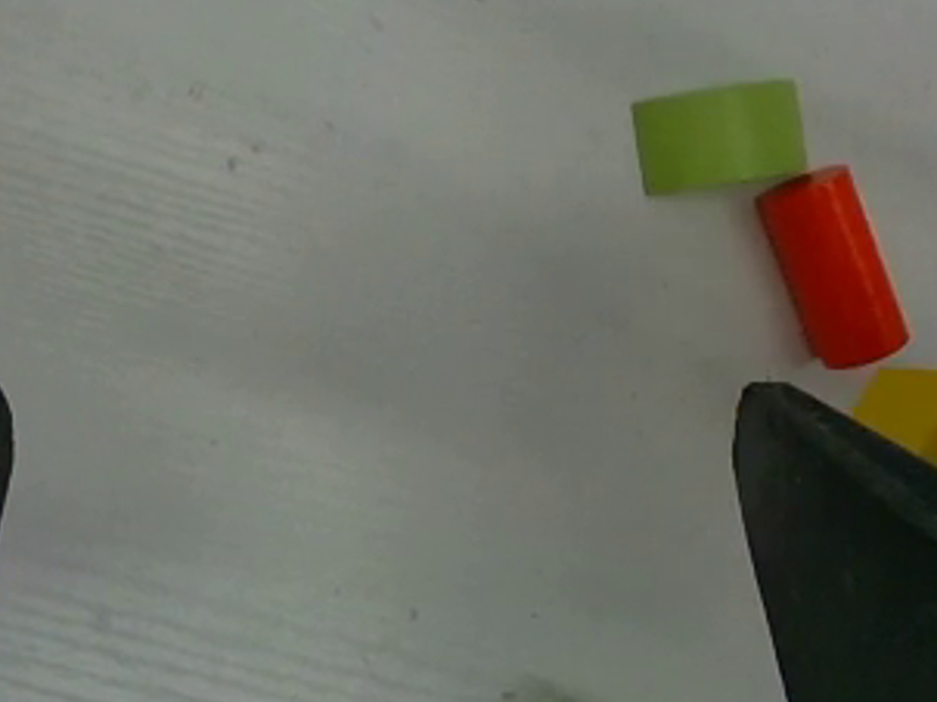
If one arm comes in from the left edge of the photo and another from the right, which arm is nearer to the small red block at x=817, y=225, right or left?
Answer: right
Which side of the image centre is crowded by the curved green block at x=721, y=135, right or left?
Answer: right
Shifting the yellow block at x=935, y=414 which way, right or left in the camera view, would widen the horizontal gap between it and the curved green block at x=721, y=135?
Answer: right
